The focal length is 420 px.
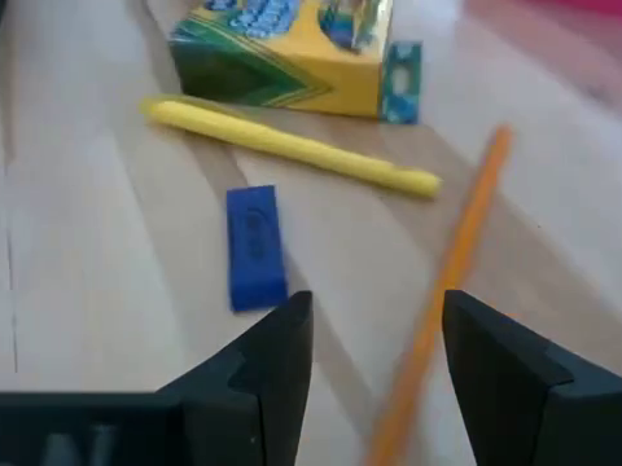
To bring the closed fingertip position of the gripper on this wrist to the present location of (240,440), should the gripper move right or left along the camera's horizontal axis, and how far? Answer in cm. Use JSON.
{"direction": "left", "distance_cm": 2.6}

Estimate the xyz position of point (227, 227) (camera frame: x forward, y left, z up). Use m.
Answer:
(0.158, 0.031, 0.002)

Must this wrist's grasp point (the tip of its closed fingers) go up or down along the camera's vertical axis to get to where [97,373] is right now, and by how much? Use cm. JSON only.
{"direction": "down", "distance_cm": 2.4}

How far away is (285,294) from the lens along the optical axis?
140 mm

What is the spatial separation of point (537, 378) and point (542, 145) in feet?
0.52

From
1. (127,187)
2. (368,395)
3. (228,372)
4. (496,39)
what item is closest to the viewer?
(228,372)

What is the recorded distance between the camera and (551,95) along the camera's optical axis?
209 mm

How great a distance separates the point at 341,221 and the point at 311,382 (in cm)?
6.1

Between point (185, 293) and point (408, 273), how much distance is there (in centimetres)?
7.6

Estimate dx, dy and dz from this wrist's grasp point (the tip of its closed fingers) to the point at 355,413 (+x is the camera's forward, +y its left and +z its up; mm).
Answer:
(10, 4, -34)

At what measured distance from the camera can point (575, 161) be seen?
7.07 inches

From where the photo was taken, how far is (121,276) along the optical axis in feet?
0.48

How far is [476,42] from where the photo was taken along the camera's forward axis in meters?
0.24

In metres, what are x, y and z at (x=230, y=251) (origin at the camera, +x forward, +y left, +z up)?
(0.146, 0.028, -0.006)

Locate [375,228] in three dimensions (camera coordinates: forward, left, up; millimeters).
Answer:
(158, -25, 2)

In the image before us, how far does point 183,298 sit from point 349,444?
70 millimetres

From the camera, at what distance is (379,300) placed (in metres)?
0.14

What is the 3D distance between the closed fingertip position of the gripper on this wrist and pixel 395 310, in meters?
0.03

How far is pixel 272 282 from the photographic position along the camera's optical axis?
13.9cm

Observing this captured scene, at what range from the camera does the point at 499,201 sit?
0.17m

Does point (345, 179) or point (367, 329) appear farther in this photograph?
point (345, 179)

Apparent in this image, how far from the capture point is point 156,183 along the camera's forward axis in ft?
0.56

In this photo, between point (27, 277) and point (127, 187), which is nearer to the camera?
point (27, 277)

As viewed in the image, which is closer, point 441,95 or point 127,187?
point 127,187

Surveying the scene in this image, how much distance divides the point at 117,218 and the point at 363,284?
96 millimetres

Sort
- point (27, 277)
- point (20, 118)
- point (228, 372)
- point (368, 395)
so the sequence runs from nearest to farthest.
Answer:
point (228, 372) < point (368, 395) < point (27, 277) < point (20, 118)

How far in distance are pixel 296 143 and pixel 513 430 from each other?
0.14 meters
